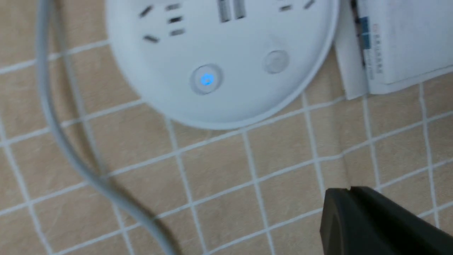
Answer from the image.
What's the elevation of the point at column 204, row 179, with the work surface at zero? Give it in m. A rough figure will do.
About 0.00 meters.
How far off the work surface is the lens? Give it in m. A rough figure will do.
About 0.22 meters.
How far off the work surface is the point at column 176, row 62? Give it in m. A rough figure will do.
About 0.03 meters.
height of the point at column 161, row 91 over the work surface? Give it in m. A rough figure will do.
About 0.03 meters.
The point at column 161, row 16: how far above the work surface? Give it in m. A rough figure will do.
About 0.03 meters.
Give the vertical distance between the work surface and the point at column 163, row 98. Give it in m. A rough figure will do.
About 0.03 meters.
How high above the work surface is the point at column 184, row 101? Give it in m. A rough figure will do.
About 0.03 meters.
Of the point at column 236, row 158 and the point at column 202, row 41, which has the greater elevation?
The point at column 202, row 41.
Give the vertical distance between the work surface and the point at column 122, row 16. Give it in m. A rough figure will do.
About 0.03 meters.
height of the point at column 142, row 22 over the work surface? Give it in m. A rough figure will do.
About 0.03 meters.
